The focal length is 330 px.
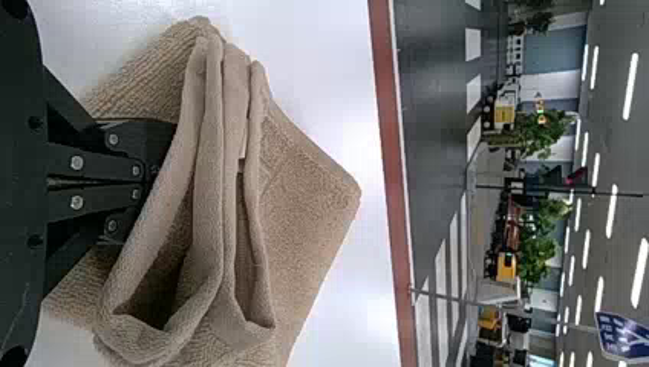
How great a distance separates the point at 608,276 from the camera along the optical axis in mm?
7218

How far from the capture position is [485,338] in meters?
7.81

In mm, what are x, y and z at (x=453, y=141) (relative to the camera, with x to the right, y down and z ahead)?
(2020, -638, 5176)

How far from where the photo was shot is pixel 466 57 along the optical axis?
18.987ft

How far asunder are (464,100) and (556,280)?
11.13 meters

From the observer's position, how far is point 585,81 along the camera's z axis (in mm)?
10753

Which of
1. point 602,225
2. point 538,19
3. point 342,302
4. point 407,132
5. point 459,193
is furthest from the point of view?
point 538,19

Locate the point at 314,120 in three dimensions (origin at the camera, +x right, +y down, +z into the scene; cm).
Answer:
(-1.1, -6.7, 35.5)

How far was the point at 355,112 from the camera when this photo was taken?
1.407 ft

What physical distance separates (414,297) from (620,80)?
7.37 meters

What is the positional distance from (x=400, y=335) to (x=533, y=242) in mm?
8595

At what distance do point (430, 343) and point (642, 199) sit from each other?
4471 mm

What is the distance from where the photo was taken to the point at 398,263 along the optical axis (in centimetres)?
321.4

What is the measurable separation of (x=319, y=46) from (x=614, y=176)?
366.93 inches

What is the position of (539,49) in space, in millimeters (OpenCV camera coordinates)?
(7951, -4912, 12148)

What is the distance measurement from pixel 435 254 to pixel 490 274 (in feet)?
17.82

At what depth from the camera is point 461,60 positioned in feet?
17.88

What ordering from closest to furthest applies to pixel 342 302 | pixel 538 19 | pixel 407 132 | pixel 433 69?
pixel 342 302 → pixel 407 132 → pixel 433 69 → pixel 538 19

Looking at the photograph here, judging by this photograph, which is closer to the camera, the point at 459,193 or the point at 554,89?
the point at 459,193

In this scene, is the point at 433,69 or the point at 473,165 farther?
the point at 473,165

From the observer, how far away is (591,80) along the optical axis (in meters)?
10.12

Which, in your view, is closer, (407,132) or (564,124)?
(407,132)

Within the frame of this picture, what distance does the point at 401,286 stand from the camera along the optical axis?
10.893 ft
